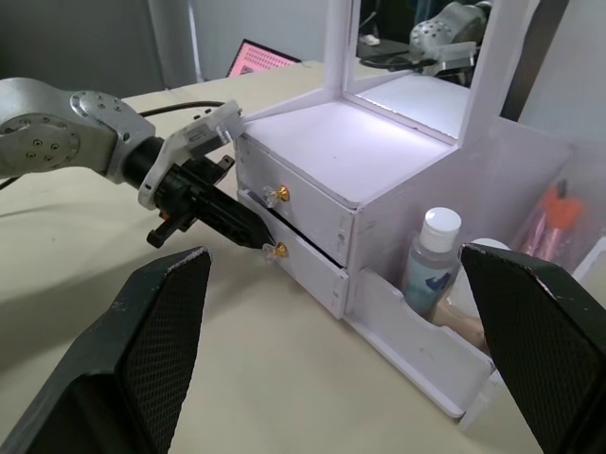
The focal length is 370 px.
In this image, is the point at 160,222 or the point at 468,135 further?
the point at 160,222

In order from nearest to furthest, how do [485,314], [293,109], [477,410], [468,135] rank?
[485,314] → [477,410] → [468,135] → [293,109]

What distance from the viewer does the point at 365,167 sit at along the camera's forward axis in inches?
10.83

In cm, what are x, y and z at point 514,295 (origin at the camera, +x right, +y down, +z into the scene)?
(4.5, 1.5, 7.8)

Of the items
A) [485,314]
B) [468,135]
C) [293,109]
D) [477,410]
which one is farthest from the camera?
[293,109]

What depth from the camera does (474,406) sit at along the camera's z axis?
229 mm

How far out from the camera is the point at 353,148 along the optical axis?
0.984 feet

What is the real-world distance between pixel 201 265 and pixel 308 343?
0.728 ft

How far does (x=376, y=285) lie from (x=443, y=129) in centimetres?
15.3

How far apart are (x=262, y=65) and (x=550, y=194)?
3.690 feet

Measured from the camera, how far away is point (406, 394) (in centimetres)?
26.4

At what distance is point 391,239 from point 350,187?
0.183ft

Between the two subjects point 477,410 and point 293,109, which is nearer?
point 477,410

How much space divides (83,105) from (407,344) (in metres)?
0.298

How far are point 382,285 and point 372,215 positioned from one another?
2.03 inches

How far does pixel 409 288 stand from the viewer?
0.869 ft

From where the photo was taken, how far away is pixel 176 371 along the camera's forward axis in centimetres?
7.6

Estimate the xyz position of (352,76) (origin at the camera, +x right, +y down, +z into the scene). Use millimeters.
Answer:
(52, -153, 388)

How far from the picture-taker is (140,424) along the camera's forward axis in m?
0.062

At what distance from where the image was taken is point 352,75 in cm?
38.7

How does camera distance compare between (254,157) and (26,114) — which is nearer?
(26,114)

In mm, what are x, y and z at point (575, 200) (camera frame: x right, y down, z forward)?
(203, -17, 276)

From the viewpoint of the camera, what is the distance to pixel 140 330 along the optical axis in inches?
2.42
